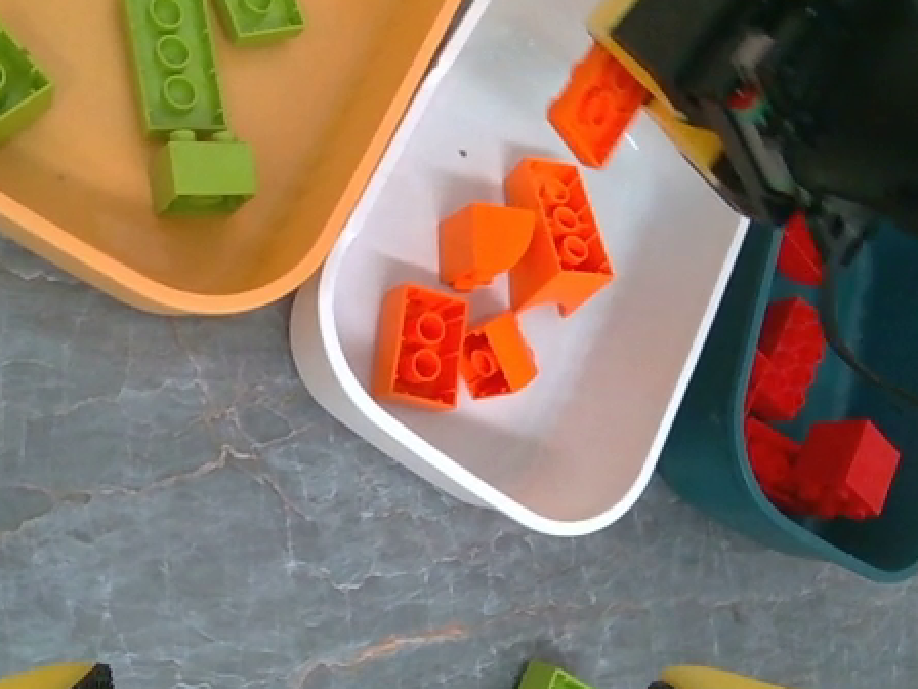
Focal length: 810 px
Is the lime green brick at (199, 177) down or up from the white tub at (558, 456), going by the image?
Up.
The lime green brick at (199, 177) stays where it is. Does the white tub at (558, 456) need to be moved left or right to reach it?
Left.
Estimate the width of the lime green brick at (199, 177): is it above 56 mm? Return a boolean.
False
